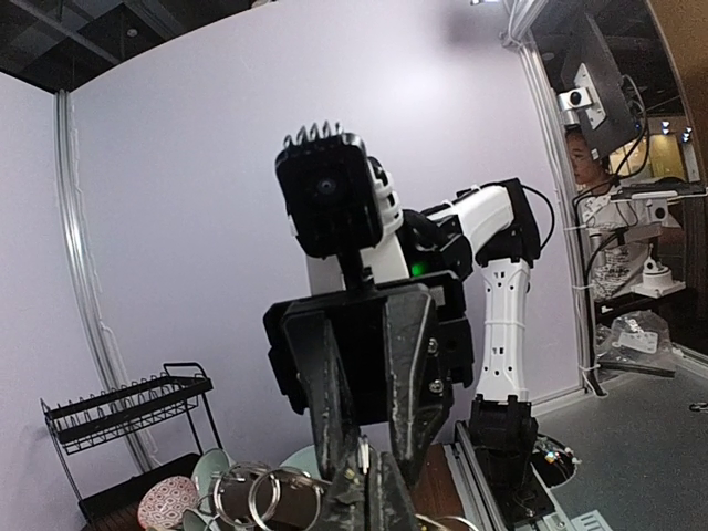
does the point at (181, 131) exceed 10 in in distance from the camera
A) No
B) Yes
B
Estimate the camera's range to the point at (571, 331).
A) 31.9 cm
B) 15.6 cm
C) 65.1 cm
C
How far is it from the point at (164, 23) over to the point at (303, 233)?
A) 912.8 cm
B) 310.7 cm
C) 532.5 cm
B
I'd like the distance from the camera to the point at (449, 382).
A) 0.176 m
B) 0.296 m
A
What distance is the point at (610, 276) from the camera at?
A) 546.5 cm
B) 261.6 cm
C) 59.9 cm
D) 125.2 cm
D
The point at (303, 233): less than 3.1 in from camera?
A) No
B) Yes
A
